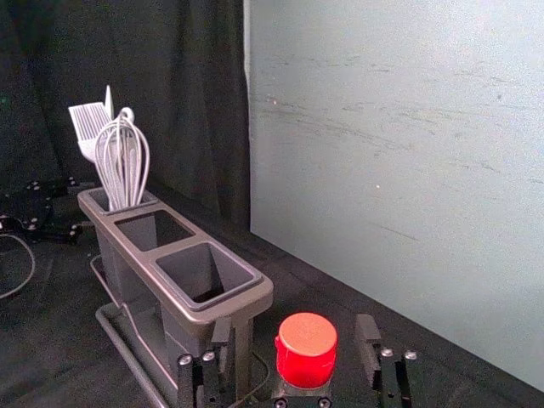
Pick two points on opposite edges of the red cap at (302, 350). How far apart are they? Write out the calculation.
Physical size ≈ 2.8 cm
Edge pixels: (277, 350), (335, 350)
Apparent size = 335 - 277 = 58 px
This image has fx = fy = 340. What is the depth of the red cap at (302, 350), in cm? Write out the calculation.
Depth = focal length · physical size / apparent size = 340 · 2.8 / 58 = 16.4 cm
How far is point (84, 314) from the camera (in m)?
0.40
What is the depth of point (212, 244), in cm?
25.4
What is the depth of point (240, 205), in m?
1.03
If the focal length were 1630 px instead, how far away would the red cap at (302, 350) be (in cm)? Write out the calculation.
Depth = focal length · physical size / apparent size = 1630 · 2.8 / 58 = 78.7 cm
